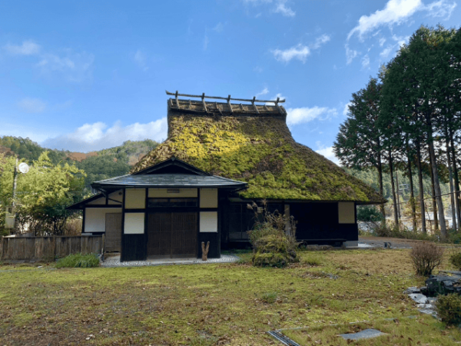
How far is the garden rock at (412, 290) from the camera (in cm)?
613.1
